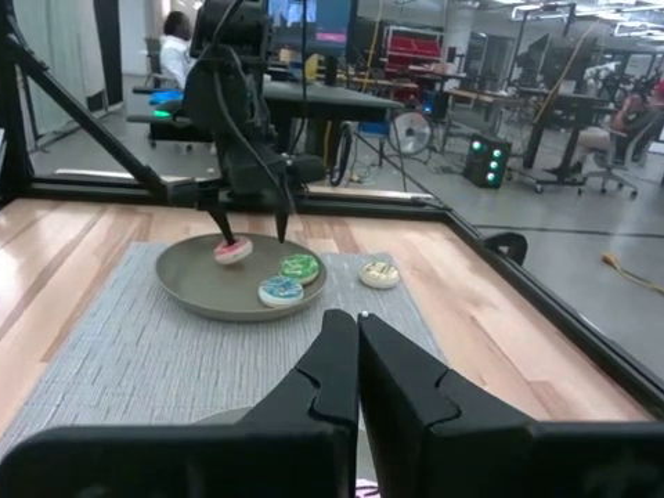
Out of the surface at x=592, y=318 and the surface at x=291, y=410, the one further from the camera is the surface at x=592, y=318.
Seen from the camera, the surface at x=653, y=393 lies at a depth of 418 mm.
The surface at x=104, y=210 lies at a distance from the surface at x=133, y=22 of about 4481 mm.
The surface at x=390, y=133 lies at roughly 4496 mm from the camera.
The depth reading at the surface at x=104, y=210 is 677 mm.
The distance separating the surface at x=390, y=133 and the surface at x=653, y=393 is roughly 4284 mm.
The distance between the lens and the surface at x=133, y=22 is 4276 mm.
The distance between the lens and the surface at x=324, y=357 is 80 mm.
